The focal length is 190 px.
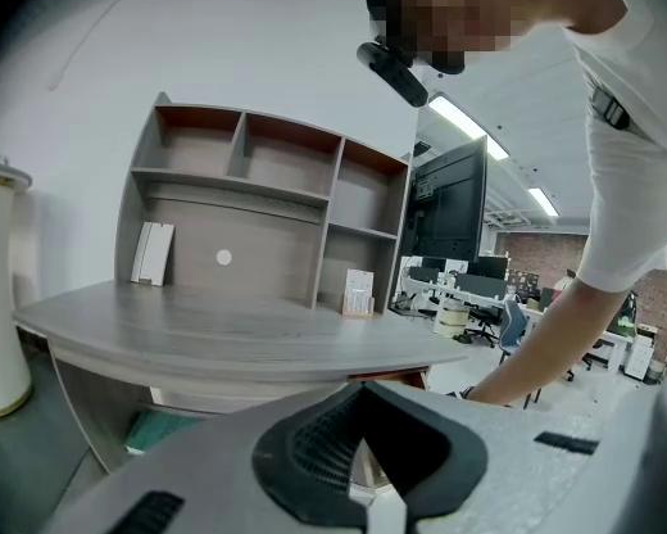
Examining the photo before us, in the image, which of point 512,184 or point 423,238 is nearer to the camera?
point 423,238

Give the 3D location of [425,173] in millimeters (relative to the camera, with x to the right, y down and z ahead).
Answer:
(627, -671, 1213)

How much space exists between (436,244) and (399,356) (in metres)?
0.916

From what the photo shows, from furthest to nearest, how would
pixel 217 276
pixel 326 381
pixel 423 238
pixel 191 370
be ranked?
pixel 423 238
pixel 217 276
pixel 326 381
pixel 191 370

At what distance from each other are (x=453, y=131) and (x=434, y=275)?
2.228 m

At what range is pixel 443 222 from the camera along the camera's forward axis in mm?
1017

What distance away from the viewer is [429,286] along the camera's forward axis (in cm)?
306.1

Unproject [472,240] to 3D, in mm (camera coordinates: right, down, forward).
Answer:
(681, -144, 812)

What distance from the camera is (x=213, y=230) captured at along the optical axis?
0.607 metres

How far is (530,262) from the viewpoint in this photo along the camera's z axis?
317.6 centimetres

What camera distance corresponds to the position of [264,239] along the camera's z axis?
656mm

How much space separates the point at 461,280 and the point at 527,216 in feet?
9.634

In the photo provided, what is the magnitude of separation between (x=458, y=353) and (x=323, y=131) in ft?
2.392

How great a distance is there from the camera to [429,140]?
7.847 ft

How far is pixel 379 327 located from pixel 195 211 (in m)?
0.690

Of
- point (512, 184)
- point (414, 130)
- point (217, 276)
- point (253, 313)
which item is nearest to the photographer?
point (253, 313)

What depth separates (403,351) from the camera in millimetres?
358

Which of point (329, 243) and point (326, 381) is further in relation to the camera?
point (329, 243)

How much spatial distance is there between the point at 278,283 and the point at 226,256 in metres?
0.202

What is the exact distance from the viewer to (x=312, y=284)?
612mm

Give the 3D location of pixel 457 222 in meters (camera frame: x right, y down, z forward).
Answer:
(0.662, -0.254, 0.916)

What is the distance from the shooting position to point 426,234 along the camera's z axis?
1145 mm

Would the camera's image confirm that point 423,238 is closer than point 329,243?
No
